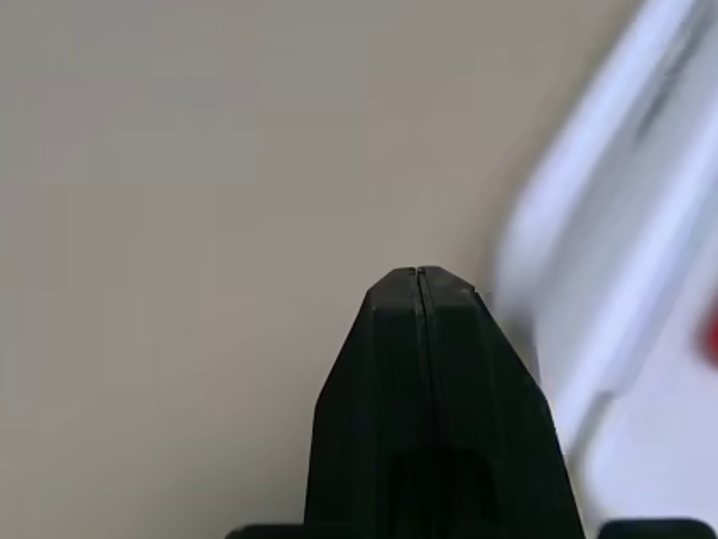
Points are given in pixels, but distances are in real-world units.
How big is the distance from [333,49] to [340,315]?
12.4cm

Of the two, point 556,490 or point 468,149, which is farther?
point 468,149

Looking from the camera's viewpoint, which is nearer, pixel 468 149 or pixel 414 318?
pixel 414 318

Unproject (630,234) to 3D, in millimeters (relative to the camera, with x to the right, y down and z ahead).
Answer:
(73, -9, 176)

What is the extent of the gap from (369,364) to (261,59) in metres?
0.217

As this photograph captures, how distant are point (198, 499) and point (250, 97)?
0.507 ft

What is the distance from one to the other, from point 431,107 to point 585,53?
2.53 inches

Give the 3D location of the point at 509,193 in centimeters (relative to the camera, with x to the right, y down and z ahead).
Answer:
(5.0, -2.5, 22.0)

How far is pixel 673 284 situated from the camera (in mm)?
187

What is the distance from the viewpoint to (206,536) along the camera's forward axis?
0.562ft

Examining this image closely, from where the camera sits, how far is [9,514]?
18.2 centimetres

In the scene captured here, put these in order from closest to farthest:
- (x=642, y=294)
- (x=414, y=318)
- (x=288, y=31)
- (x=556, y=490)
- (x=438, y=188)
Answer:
(x=556, y=490)
(x=414, y=318)
(x=642, y=294)
(x=438, y=188)
(x=288, y=31)

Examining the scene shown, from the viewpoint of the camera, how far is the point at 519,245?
99 millimetres

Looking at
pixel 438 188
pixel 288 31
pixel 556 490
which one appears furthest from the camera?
pixel 288 31

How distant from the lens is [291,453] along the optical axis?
0.182 metres

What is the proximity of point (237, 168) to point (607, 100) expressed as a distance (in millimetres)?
160

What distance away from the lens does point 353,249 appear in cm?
21.6

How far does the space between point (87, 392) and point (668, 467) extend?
0.163 m

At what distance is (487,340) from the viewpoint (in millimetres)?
89

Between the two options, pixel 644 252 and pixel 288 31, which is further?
pixel 288 31

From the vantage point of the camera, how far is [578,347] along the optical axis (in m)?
0.164

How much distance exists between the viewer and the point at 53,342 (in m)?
0.211

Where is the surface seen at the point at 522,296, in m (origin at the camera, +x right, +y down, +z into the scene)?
(0.026, 0.004, 0.104)
